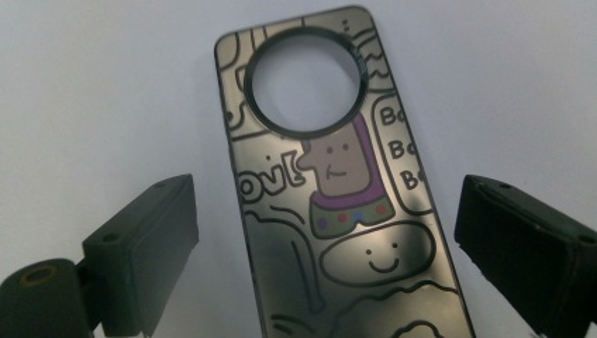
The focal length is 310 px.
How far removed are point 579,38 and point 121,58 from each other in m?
0.22

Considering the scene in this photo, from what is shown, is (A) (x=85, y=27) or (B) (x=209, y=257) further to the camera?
(A) (x=85, y=27)

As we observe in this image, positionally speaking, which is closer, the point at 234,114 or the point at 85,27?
the point at 234,114

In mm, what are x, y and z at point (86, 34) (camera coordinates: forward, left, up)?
(162, 113, 72)

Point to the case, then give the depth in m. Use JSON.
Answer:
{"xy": [331, 196], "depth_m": 0.125}

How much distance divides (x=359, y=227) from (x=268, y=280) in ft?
0.14

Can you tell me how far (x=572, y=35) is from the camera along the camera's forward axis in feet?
0.47

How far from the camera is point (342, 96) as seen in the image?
145 mm

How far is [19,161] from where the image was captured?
15.0cm

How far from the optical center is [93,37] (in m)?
0.16

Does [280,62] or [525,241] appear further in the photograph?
[280,62]

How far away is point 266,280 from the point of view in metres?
0.12

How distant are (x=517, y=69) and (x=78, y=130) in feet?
0.70

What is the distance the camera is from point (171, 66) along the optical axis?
0.15 metres

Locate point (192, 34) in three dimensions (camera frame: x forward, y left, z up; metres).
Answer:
(0.158, 0.055, 0.069)

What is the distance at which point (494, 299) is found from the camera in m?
0.12

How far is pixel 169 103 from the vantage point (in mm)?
151

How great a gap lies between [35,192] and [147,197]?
0.12 metres
